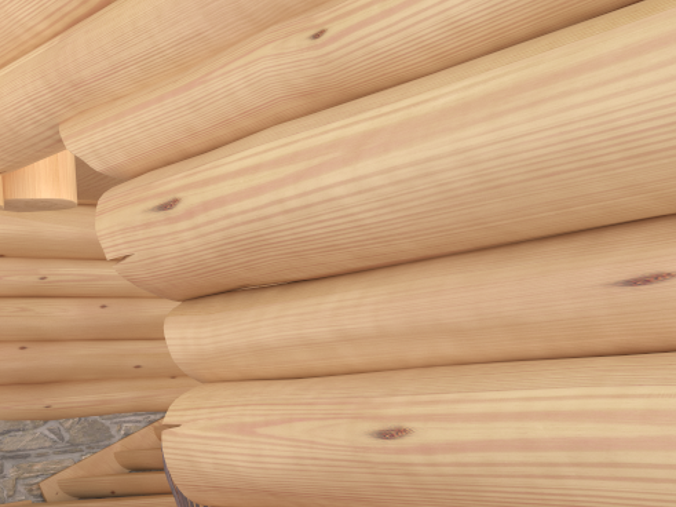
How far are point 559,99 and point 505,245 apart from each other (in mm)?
587

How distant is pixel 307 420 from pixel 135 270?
1.22 meters

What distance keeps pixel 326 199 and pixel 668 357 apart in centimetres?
123

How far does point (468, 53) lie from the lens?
3.39 meters

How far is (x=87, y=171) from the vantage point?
318 inches

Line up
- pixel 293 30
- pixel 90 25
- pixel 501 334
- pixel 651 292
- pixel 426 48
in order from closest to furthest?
pixel 651 292 → pixel 501 334 → pixel 426 48 → pixel 293 30 → pixel 90 25

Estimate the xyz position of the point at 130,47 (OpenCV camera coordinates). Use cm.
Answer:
(-78, -77, 477)

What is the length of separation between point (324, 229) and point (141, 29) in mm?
1411

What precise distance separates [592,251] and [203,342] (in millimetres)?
1859

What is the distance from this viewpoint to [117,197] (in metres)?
4.78

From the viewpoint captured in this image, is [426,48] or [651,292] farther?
[426,48]

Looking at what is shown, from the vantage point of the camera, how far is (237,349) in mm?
4274

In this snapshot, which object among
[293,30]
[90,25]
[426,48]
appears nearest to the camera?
[426,48]

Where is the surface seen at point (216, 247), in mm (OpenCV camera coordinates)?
(-404, -18, 4171)

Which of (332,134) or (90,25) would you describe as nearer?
(332,134)

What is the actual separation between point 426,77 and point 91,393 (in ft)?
24.4

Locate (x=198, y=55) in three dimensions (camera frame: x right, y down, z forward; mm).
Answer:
(-491, -701, 4510)

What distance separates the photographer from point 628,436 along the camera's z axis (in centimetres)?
269

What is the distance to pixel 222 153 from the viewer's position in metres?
4.24

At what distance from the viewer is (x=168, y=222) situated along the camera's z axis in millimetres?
4393

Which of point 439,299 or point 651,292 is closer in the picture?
point 651,292

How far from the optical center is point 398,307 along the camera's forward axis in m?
3.56

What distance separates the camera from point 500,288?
3.21 metres
